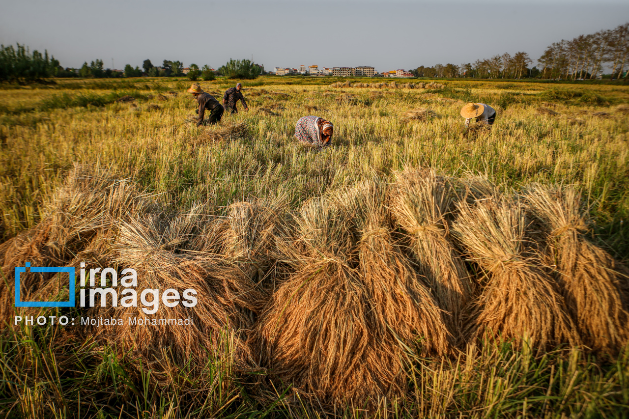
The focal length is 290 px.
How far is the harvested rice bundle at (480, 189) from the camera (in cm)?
234.6
